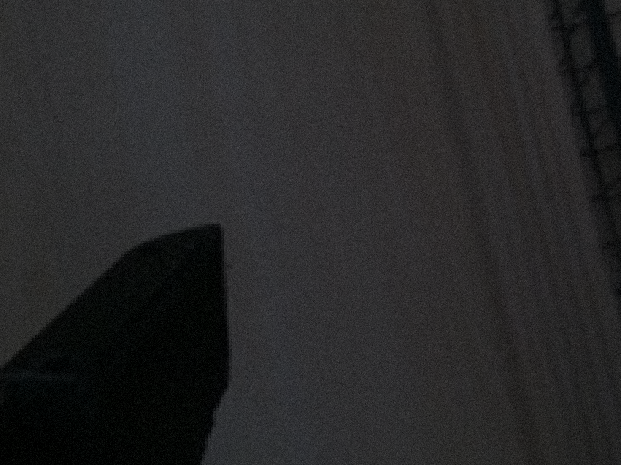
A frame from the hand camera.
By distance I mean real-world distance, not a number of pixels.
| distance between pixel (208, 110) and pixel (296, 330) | 7.4 centimeters |
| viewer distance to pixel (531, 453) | 20.4 centimeters |
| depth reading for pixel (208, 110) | 23.5 centimeters |
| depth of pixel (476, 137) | 21.4 centimeters |
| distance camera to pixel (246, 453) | 22.5 centimeters |
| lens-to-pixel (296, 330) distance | 22.3 centimeters |
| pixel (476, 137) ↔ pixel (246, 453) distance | 11.6 centimeters |
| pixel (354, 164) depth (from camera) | 22.2 centimeters |
